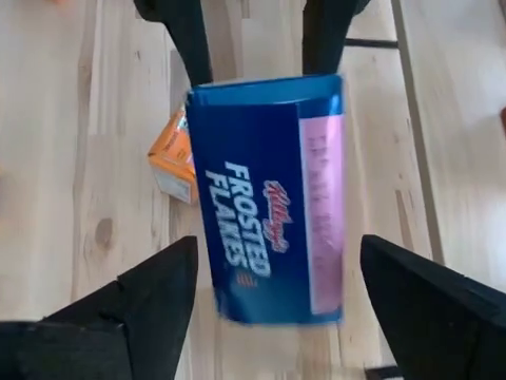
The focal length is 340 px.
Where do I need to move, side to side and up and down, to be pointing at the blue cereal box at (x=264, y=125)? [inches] left: 0.3 / up: 1.6
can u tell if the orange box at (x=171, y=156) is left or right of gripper left
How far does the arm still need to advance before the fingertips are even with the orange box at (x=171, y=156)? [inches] 5.9
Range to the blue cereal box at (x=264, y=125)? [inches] 3.2
